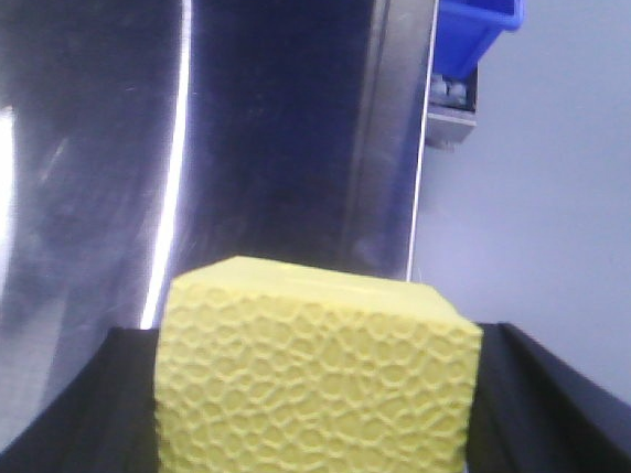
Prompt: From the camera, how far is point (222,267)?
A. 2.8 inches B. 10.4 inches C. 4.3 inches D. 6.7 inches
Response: C

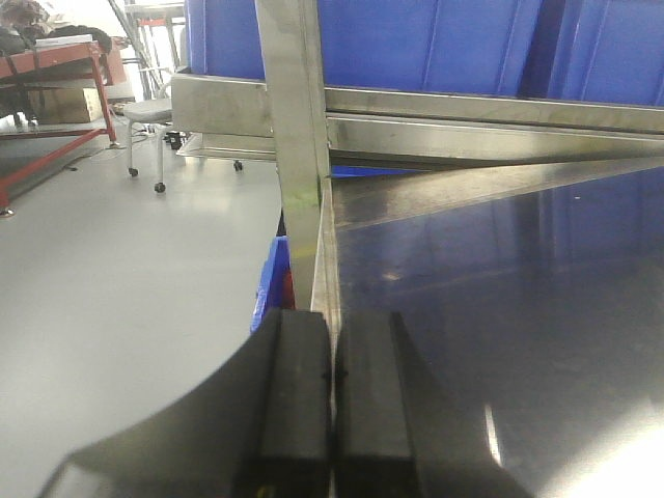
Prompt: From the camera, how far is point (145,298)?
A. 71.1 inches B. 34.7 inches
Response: A

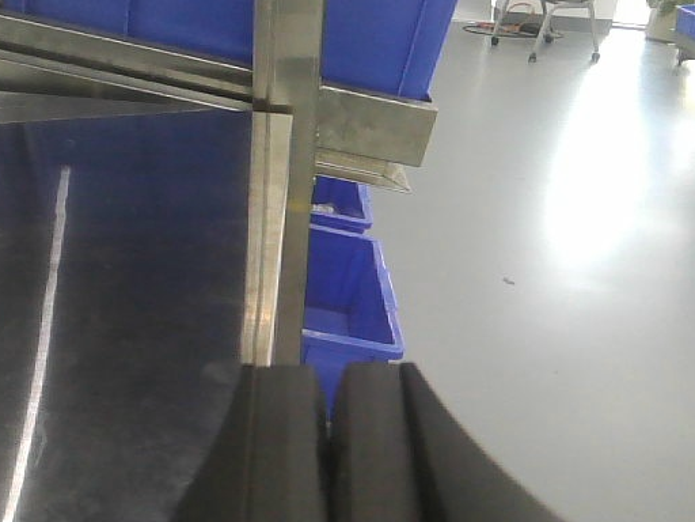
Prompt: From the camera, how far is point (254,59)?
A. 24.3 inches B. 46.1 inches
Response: A

